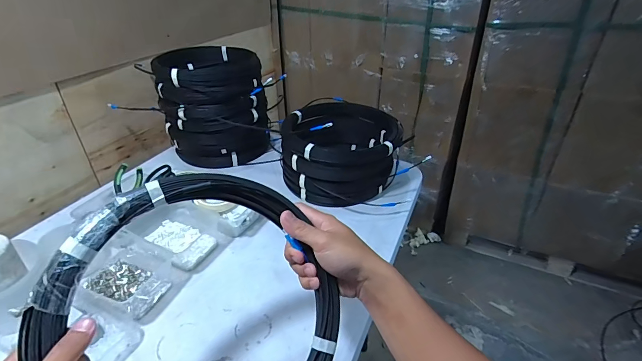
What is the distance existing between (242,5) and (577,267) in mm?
1796

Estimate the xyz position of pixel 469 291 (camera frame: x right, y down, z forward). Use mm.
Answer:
(639, 481, 1463)

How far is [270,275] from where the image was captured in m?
0.64

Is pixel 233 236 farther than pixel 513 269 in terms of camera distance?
No

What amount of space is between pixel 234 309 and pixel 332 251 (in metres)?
0.30

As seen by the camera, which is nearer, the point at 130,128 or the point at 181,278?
the point at 181,278

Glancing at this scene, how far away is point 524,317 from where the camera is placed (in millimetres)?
1314

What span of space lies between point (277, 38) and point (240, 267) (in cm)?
122.6

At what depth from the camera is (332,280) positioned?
40.0cm

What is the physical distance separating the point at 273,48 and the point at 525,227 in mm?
1389

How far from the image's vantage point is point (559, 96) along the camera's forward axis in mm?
1167

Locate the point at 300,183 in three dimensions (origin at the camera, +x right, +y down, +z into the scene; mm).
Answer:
(-48, 8, 799)

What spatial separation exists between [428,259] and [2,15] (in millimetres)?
1667

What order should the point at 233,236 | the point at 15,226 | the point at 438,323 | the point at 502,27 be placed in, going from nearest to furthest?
the point at 438,323 < the point at 233,236 < the point at 15,226 < the point at 502,27

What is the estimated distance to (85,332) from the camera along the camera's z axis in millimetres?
298

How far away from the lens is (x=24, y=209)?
83.7 centimetres

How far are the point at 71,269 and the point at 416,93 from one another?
133.1cm

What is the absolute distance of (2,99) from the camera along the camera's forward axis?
0.76m

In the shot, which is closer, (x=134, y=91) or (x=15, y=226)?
(x=15, y=226)

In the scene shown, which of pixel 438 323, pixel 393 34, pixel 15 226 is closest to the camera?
pixel 438 323

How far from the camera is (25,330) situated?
285 millimetres

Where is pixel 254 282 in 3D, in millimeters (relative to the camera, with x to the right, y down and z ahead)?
(-123, 188, 627)

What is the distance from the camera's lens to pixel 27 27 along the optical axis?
30.75 inches
